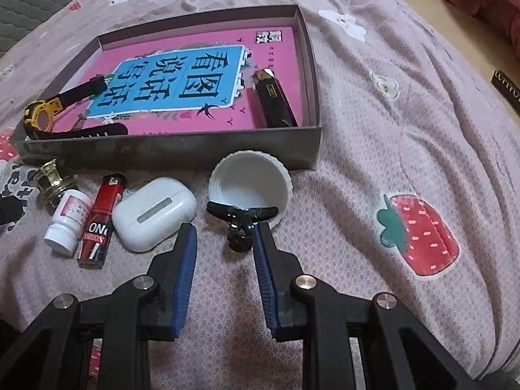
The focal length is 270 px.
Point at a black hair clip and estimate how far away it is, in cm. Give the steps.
Position in the image: (242, 222)
Edges: (239, 252), (242, 209)
Apparent size = √((242 - 239)² + (252 - 209)²) = 43 px
Actual size ≈ 2.6 cm
Distance from the camera = focal length × actual size / apparent size = 270 × 2.6 / 43 = 16.3 cm
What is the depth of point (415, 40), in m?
0.25
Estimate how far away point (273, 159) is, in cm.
15.4
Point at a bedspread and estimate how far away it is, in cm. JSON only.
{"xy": [427, 198], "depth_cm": 15.0}
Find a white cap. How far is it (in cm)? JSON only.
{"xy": [60, 238], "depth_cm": 16.0}
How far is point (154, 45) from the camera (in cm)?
34.3
